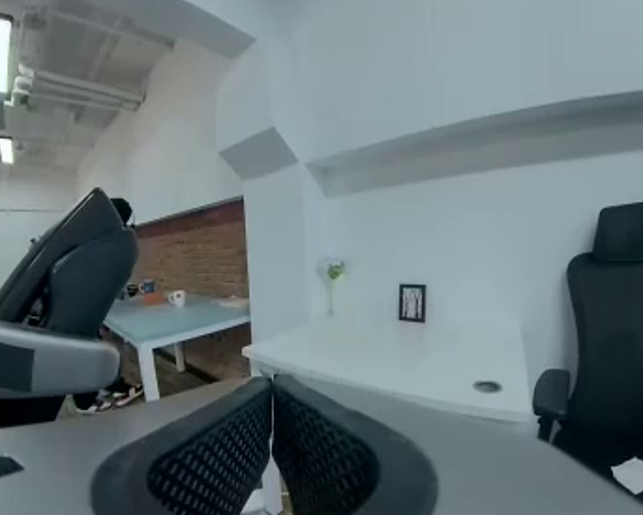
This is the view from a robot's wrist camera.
1. Is it more than 26 cm from the camera to the telephone at 64,255? Reply YES or NO.
NO
2. Depth estimate for pixel 42,152, please. Use cm.
around 321.9 cm
3. Pixel 460,396 is how far from the camera, in cm?
around 55.7 cm
4. What's the depth to pixel 334,289, in cm?
around 127.5 cm
